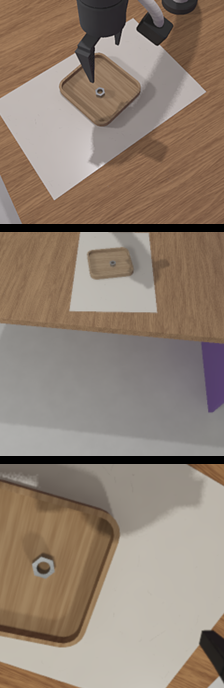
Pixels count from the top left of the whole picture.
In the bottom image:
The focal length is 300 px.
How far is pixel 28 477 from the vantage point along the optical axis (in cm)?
24.9

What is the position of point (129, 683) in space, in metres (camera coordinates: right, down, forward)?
(0.021, 0.131, 0.365)

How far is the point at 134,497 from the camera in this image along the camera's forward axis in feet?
0.91

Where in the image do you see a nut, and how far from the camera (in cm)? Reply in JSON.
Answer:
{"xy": [40, 572], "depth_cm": 27.4}

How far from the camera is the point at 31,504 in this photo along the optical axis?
0.840 ft

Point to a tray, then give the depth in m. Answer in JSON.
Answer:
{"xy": [8, 556], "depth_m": 0.269}

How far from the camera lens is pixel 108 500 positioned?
0.27 metres

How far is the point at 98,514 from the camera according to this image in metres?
0.26

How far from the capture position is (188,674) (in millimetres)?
377

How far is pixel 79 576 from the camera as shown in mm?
292

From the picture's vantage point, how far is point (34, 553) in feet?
0.90
